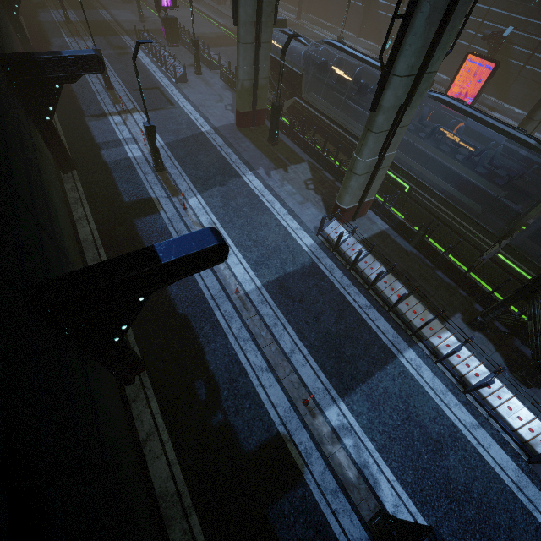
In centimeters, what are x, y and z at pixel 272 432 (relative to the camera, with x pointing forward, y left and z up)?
(810, -6, -485)

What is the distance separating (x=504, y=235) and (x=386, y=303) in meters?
5.88

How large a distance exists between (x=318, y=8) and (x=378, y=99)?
1889 inches

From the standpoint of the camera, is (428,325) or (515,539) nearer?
(515,539)

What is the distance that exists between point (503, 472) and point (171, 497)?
9.60 metres

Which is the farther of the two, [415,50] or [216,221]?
[216,221]

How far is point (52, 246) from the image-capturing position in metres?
7.17

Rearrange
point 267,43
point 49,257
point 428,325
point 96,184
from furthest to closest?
point 267,43
point 96,184
point 428,325
point 49,257

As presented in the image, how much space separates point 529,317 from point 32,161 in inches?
683

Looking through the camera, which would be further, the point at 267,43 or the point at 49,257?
the point at 267,43

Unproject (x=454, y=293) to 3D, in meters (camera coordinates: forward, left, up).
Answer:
(12.02, -8.17, -1.03)

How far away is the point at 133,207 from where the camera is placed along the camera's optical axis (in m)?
13.2

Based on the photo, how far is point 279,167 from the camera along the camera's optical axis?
16.5 metres

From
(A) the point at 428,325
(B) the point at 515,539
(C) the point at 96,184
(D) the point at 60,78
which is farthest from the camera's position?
(C) the point at 96,184

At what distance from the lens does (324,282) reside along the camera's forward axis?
11.6m

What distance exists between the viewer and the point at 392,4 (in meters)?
33.1

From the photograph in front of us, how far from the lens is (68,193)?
524 inches

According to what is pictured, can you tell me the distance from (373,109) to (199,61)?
20559mm

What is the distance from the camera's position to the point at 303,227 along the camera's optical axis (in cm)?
1356

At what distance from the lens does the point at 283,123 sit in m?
18.7

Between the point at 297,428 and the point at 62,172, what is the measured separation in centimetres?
1630

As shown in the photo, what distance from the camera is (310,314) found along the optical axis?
10.6 m

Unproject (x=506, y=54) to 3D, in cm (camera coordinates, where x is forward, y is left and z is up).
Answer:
(2630, -2297, 2100)
